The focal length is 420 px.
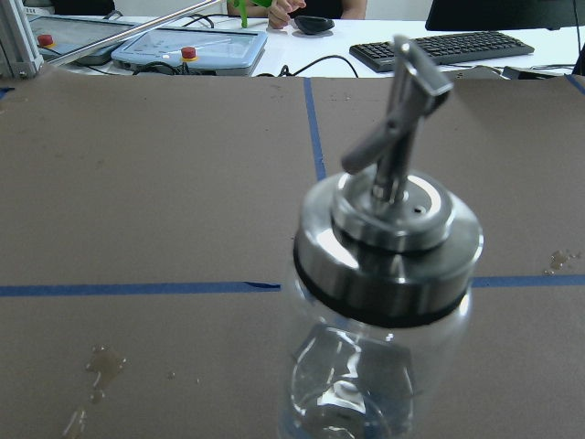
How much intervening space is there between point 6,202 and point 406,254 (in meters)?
0.398

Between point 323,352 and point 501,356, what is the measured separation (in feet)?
0.667

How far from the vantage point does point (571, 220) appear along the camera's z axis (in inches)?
15.29

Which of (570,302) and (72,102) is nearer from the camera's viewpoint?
(570,302)

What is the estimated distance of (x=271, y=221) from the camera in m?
0.373

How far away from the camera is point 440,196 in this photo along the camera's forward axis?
117 millimetres

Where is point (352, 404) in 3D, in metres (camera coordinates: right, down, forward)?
(0.019, 0.060, 0.136)

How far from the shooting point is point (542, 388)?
26.0 cm

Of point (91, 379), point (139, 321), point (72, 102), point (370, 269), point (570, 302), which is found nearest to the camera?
point (370, 269)

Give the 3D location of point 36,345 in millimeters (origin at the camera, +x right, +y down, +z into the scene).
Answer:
(-166, 82, 271)

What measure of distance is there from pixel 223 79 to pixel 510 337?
0.500 metres

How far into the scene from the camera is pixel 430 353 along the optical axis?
0.404 ft

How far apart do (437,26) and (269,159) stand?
0.441 m

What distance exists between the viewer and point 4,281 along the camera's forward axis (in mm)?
311

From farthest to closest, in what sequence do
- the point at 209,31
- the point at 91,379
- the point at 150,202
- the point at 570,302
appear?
the point at 209,31 > the point at 150,202 > the point at 570,302 > the point at 91,379

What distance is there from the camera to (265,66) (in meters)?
0.925

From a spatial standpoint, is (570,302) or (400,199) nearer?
(400,199)

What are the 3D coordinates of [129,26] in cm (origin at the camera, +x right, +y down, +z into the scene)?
(-40.0, -46.8, 102.7)

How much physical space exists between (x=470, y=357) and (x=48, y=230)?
0.339 metres

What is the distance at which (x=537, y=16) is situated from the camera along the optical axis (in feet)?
2.376

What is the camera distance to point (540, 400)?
25.4cm

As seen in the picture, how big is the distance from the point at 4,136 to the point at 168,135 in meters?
0.180

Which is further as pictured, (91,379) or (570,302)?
(570,302)
